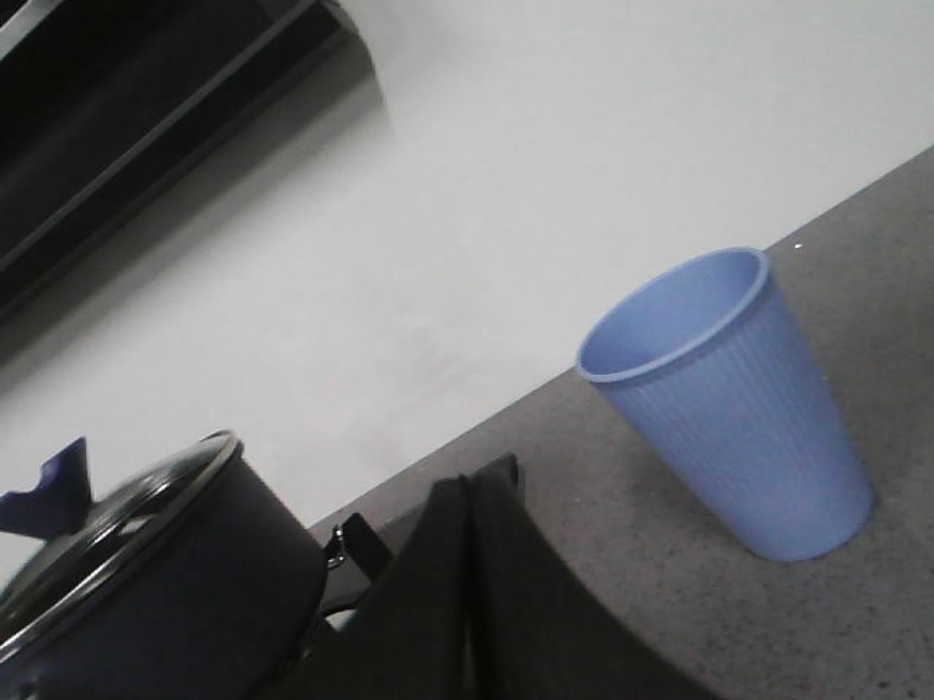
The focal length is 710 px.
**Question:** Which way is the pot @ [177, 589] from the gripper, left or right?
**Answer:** The answer is left.

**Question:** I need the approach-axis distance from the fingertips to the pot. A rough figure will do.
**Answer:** That'd be 0.15 m.

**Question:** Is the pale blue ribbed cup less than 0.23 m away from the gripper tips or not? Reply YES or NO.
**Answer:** YES

